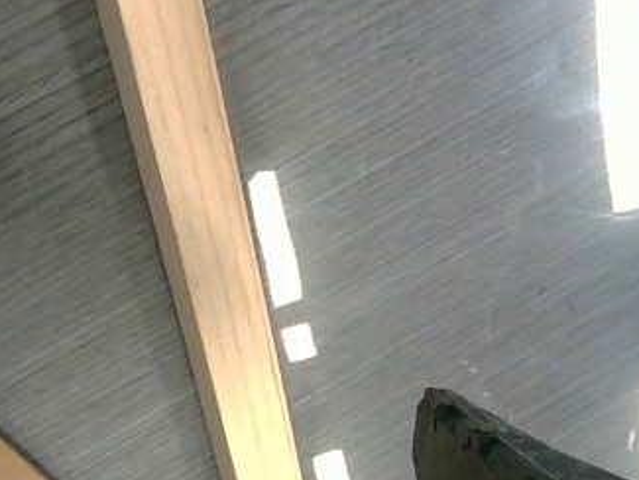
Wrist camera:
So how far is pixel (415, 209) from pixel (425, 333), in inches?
About 1.5 in.
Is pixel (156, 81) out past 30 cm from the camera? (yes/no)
no
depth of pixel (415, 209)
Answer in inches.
Roughly 8.7 in.
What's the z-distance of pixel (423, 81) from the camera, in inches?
Depth: 8.2 in.
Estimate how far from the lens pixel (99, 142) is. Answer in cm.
Looks like 17.8 cm.
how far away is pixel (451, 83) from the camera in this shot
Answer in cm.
Pixel (451, 83) sits about 21.2 cm away.
